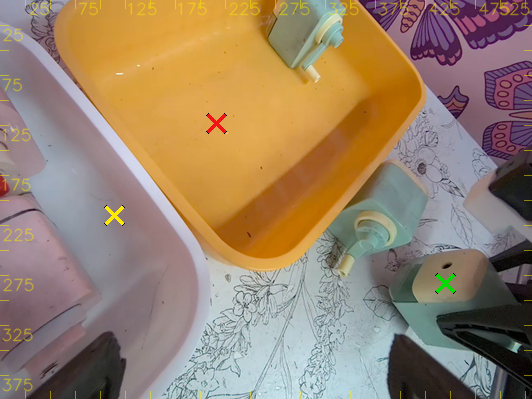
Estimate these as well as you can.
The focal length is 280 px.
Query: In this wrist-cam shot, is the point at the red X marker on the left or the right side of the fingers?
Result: left
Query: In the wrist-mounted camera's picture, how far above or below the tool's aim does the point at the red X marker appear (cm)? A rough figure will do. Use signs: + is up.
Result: +2
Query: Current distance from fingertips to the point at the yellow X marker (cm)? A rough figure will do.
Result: 17
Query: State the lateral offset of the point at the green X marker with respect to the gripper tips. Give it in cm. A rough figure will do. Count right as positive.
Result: +16
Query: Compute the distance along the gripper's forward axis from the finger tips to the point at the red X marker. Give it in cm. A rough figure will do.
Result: 23
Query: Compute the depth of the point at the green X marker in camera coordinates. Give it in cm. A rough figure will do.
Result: 24
